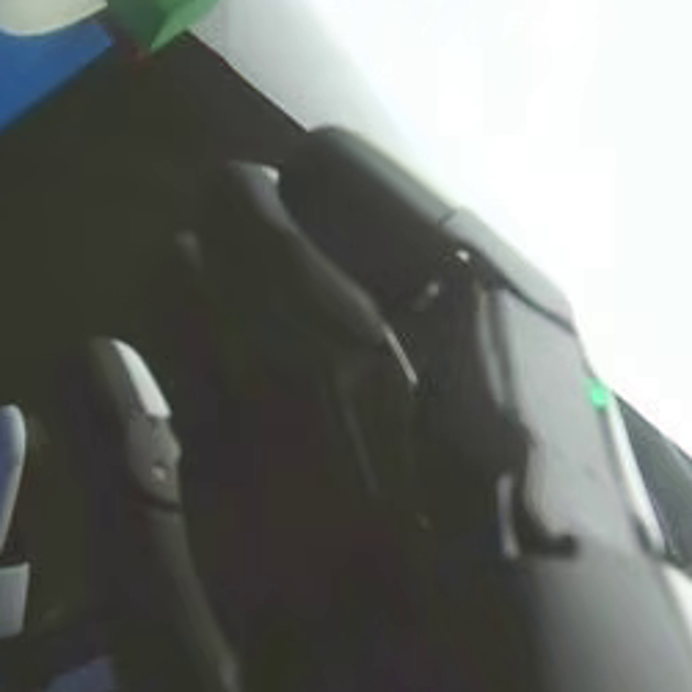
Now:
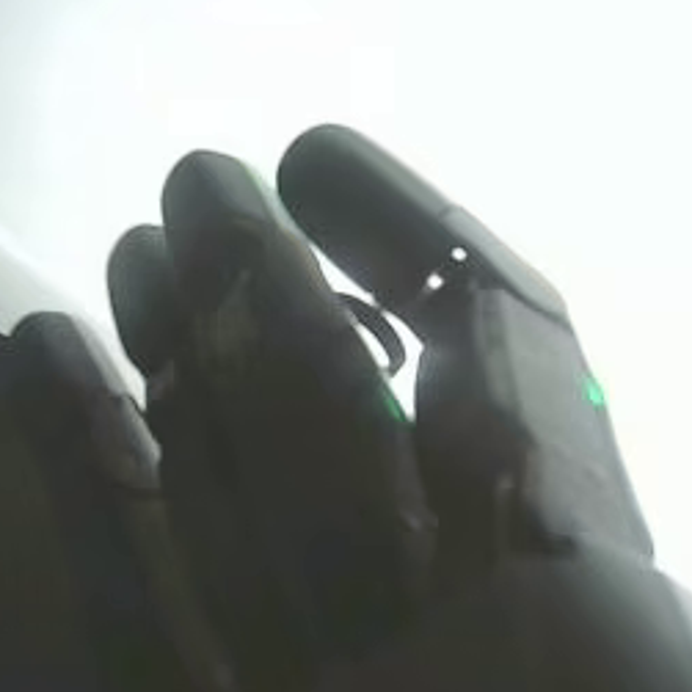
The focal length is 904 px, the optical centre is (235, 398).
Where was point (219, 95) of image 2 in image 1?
out of view
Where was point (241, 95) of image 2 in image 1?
out of view
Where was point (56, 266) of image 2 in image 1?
[462, 136]
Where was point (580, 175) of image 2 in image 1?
out of view
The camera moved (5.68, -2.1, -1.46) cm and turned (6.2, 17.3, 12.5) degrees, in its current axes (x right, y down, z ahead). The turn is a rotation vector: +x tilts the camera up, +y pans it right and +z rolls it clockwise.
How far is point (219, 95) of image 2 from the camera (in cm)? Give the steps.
In image 1: out of view, so can't triangulate
Estimated depth: about 50.2 cm
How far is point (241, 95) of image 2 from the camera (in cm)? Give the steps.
In image 1: out of view, so can't triangulate
Estimated depth: about 49.8 cm
